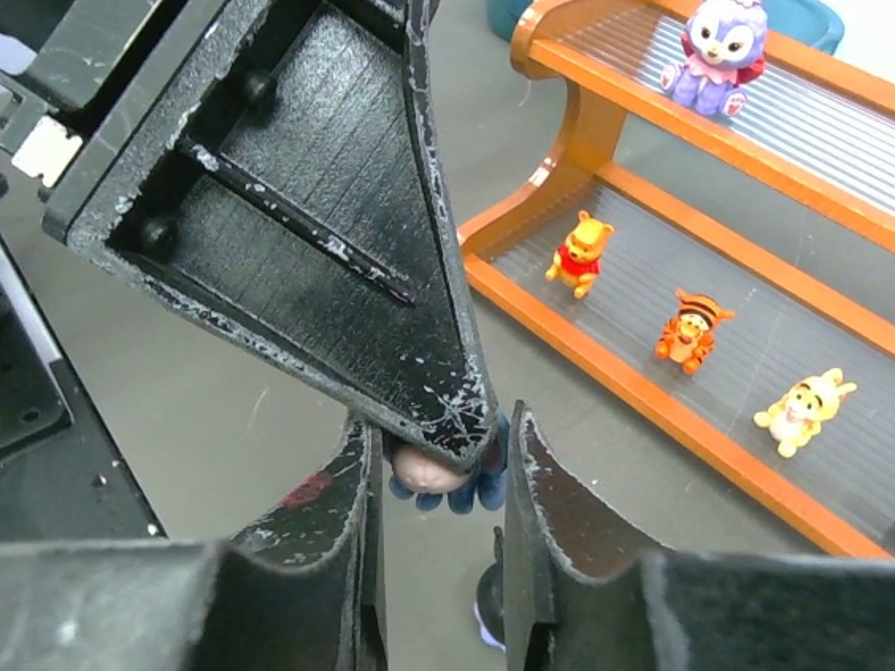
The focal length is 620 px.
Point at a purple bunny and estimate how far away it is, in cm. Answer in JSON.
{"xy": [725, 29], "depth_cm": 27.8}
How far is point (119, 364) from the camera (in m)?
0.357
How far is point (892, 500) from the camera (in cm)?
34.3
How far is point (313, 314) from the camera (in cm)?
11.5
